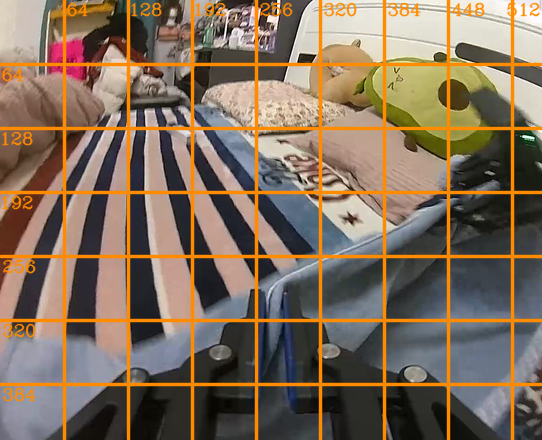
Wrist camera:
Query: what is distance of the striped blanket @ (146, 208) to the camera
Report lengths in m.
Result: 0.406 m.
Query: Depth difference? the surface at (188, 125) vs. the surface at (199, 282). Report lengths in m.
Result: 0.542 m.
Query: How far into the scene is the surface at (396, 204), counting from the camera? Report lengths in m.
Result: 0.438 m.
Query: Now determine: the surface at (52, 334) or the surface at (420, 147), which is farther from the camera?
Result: The surface at (420, 147).
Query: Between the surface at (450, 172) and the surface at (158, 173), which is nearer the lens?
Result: The surface at (450, 172).
